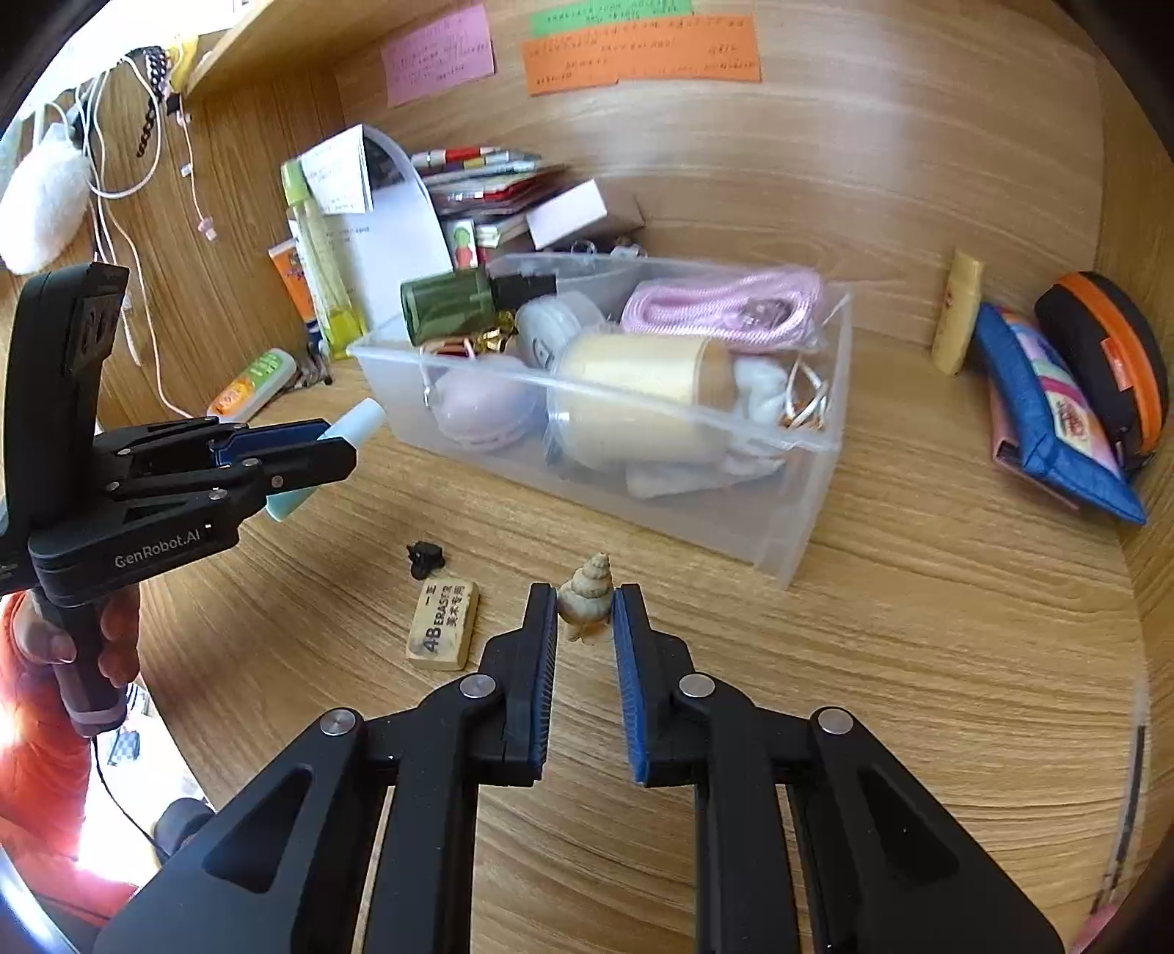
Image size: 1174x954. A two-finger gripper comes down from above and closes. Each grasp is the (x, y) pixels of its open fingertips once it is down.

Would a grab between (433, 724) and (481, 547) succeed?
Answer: Yes

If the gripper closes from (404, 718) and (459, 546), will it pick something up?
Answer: No

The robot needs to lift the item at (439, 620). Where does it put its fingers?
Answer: [[400, 625], [498, 629]]

